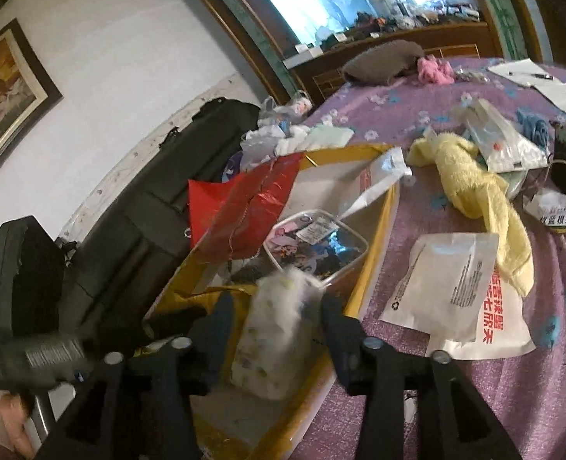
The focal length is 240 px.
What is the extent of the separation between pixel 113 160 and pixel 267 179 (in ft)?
3.997

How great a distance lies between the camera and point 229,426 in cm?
12.1

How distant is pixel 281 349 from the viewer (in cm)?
11.2

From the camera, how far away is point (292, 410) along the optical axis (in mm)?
91

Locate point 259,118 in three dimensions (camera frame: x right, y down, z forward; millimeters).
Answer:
(-128, -624, 1231)

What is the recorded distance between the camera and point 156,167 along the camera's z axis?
3.524ft

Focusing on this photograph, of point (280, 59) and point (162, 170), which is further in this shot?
point (280, 59)

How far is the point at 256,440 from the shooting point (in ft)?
0.355

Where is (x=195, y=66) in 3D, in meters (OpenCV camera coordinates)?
(-0.577, -1.102, 1.255)

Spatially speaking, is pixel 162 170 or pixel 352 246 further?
pixel 162 170

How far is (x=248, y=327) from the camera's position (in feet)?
0.408

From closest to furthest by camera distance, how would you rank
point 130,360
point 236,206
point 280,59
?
point 130,360, point 236,206, point 280,59

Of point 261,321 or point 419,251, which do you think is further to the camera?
point 419,251

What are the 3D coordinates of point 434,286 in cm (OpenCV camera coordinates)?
(10.3, 3.8, 13.5)

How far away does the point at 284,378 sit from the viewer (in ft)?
0.353

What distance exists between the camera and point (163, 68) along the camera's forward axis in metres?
1.104

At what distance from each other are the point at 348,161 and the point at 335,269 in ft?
0.486

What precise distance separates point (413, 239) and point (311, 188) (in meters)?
0.149

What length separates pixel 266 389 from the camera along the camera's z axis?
10.9cm

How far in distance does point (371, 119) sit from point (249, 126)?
108.5cm

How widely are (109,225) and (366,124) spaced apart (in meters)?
1.111

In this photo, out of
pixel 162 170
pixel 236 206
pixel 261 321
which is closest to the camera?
pixel 261 321

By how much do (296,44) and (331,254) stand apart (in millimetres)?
1568
